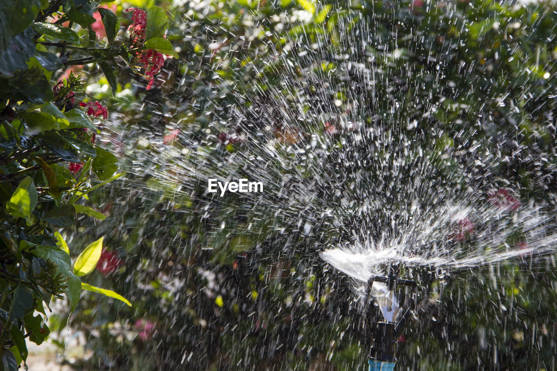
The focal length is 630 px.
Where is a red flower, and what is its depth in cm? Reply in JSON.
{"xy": [151, 64], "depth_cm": 48.2}
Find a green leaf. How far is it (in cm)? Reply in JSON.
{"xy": [97, 186], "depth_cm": 46.5}
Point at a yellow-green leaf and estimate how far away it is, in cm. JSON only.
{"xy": [105, 292], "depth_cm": 51.7}
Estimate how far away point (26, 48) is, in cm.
34.9
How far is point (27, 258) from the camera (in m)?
0.415
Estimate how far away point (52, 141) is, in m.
0.406
